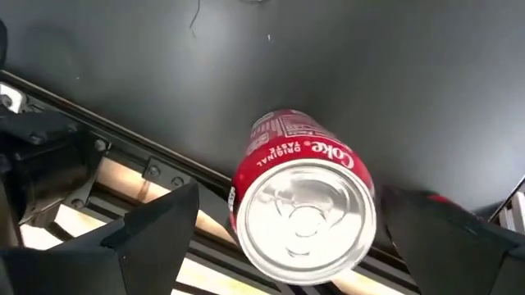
Prompt: Using a heat-style depth colormap where near is light and far is dark, would the red soda can at (303, 204) or the wooden rail at (123, 177) be the darker patch? Answer the wooden rail at (123, 177) or the red soda can at (303, 204).
Response: the wooden rail

Prompt: To keep a tool well away from the wooden rail at (123, 177), on which side of the red soda can at (303, 204) should it wait, right or left in the image?
Response: right

Prompt: Is it true that the red soda can at (303, 204) is closer to the camera than the wooden rail at (123, 177)?
Response: yes

Prompt: To start with the rightmost of the two items in the image, which should the arm pick up, the red soda can at (303, 204) or the wooden rail at (123, 177)?
Response: the red soda can

